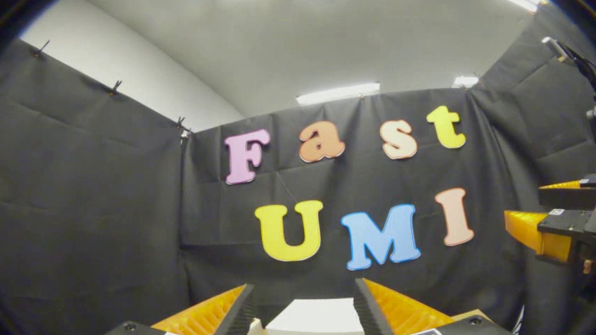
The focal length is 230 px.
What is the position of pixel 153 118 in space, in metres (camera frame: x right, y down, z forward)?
(-0.955, -0.387, 1.235)

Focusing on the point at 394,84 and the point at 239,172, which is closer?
the point at 239,172

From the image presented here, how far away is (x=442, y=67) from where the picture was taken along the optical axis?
233.7cm

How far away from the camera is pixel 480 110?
3.399 feet

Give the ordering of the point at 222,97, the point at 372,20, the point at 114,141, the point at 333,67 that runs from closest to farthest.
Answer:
the point at 114,141, the point at 372,20, the point at 333,67, the point at 222,97

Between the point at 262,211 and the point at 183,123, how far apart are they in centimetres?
108.1

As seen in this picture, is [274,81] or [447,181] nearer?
[447,181]

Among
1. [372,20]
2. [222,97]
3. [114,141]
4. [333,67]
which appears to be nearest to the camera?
[114,141]

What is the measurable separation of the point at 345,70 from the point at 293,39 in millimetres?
873

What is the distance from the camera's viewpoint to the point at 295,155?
48.82 inches

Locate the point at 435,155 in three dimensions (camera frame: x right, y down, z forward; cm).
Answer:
(74.8, -8.6, 106.0)

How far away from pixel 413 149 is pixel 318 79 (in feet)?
7.200

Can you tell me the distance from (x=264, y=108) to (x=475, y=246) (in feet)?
11.128

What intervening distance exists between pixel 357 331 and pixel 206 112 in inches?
111.86

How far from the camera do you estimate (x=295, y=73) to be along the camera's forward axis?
275.1 centimetres

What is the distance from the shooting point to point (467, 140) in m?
1.037

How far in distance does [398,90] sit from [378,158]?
249.7 cm

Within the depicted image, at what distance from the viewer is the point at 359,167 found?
1.145 m

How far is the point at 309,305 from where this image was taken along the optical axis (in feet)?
2.448

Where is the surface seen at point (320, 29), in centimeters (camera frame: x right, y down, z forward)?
(23.4, -172.9, 203.3)

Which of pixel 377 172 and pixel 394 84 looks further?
pixel 394 84

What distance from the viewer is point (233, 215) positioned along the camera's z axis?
1.156 metres

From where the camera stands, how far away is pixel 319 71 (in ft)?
8.906
